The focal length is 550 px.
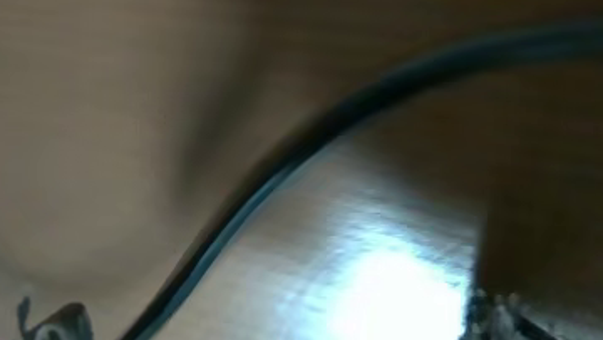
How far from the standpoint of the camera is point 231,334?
0.390 ft

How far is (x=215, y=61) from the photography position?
0.328 feet

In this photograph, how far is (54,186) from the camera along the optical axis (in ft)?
0.404

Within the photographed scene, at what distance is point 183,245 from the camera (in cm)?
11.6

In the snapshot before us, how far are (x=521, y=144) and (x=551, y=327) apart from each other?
0.033 metres

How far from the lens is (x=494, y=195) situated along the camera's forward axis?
0.091m

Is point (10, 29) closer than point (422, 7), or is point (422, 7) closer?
point (422, 7)

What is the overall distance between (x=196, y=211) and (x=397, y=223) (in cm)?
4.1

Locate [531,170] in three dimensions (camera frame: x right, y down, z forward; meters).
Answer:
(0.036, 0.000, 0.088)

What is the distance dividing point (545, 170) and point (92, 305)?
105 mm

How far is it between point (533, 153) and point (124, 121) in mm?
77

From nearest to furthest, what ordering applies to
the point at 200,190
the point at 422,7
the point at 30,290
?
the point at 422,7 < the point at 200,190 < the point at 30,290

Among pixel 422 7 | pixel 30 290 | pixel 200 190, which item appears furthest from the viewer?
pixel 30 290

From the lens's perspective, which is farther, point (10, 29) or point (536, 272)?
point (10, 29)

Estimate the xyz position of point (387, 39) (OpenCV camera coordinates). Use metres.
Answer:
(0.014, -0.021, 0.089)

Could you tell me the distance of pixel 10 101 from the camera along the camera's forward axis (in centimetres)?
12.0

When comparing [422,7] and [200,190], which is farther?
[200,190]

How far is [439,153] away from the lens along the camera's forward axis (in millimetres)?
92

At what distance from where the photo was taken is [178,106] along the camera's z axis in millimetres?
105

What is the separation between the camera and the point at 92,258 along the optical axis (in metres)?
0.126

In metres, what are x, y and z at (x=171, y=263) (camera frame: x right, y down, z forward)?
(-0.029, 0.021, 0.118)

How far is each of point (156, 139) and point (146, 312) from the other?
0.141ft
